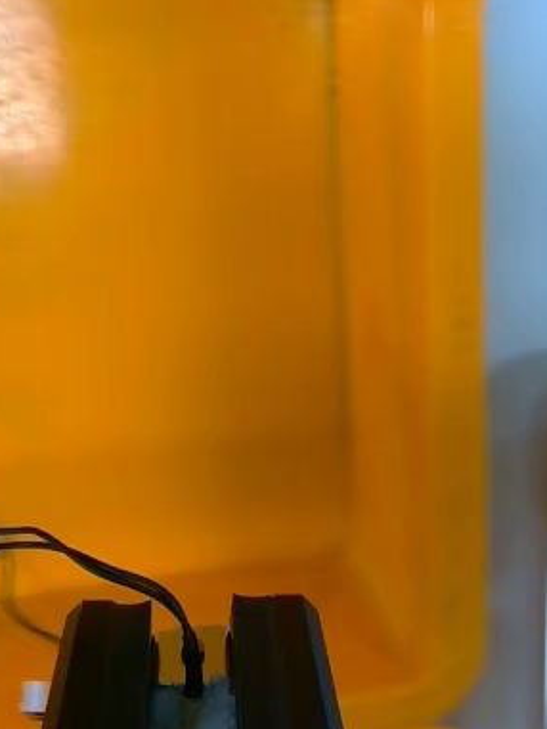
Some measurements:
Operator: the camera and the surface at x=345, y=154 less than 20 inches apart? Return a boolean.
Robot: true
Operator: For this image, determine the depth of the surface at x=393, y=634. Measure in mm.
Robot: 261 millimeters
